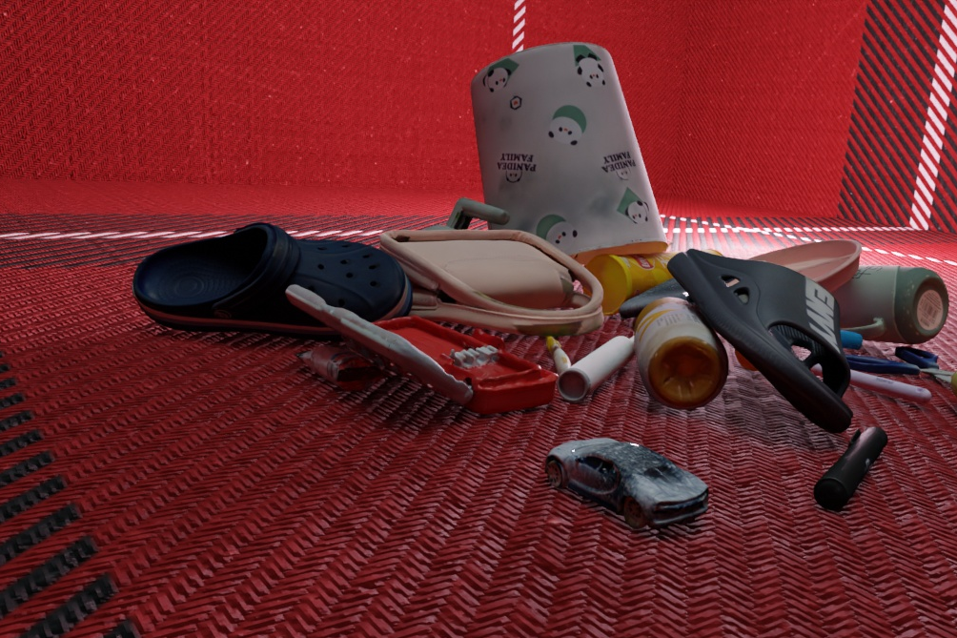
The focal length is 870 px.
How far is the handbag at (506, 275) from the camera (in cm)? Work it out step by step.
Edge pixels: (380, 237), (602, 323)
True size ~ 23.5 cm
Size in pixels = sqrt((602 - 380)**2 + (323 - 237)**2) = 238 px
Distance = focal length * true size / size in pixels = 870 * 23.5 / 238 = 85.9 cm
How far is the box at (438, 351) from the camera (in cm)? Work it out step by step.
Edge pixels: (289, 286), (535, 407)
True size ~ 21.3 cm
Size in pixels = sqrt((535 - 289)**2 + (407 - 286)**2) = 274 px
Distance = focal length * true size / size in pixels = 870 * 21.3 / 274 = 67.6 cm
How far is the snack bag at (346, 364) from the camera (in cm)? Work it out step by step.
Edge pixels: (297, 355), (385, 375)
True size ~ 6.9 cm
Size in pixels = sqrt((385 - 297)**2 + (375 - 355)**2) = 90 px
Distance = focal length * true size / size in pixels = 870 * 6.9 / 90 = 66.7 cm
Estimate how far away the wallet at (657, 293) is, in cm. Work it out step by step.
Edge pixels: (618, 310), (683, 288)
True size ~ 7.6 cm
Size in pixels = sqrt((683 - 618)**2 + (310 - 288)**2) = 69 px
Distance = focal length * true size / size in pixels = 870 * 7.6 / 69 = 95.8 cm
